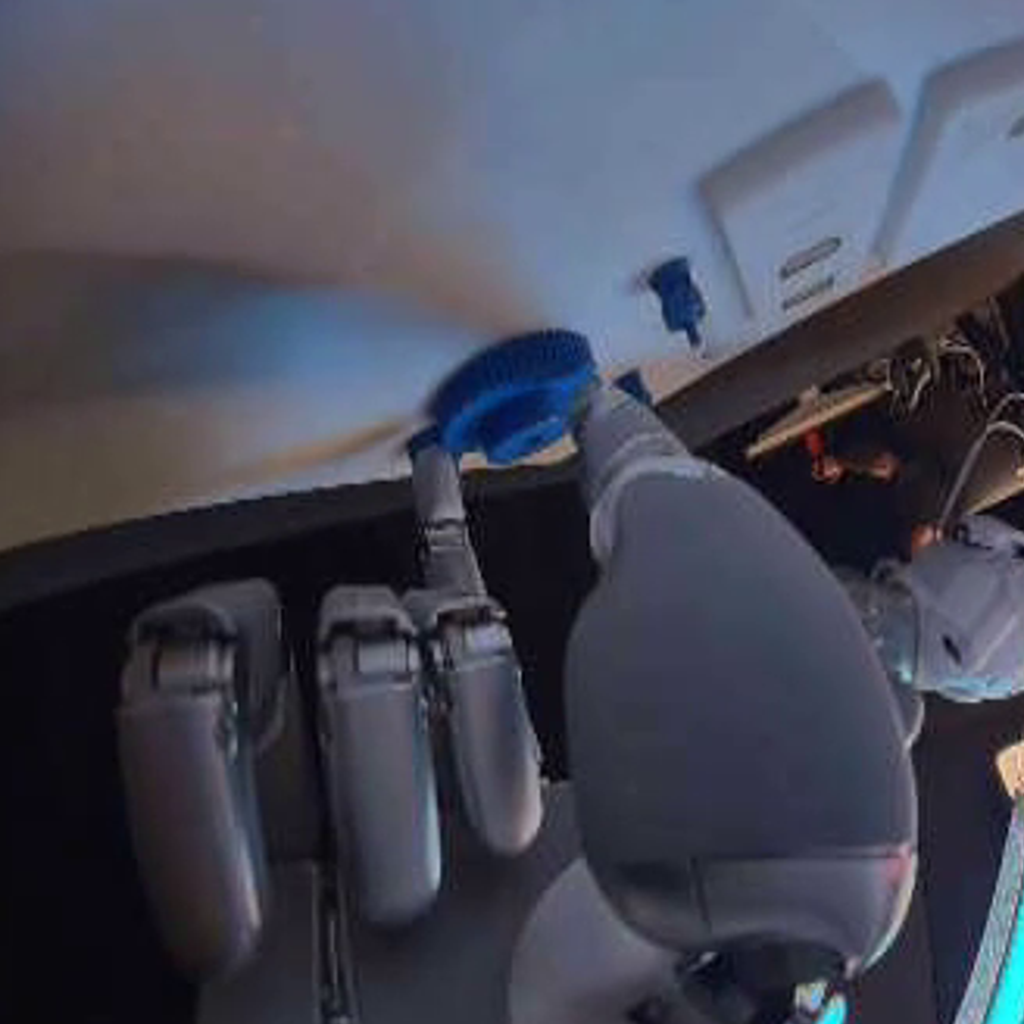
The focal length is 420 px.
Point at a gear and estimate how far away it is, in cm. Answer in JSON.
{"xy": [513, 394], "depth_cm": 13.2}
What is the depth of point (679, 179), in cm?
7.8
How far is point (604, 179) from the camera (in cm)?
7.2
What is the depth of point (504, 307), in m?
0.104
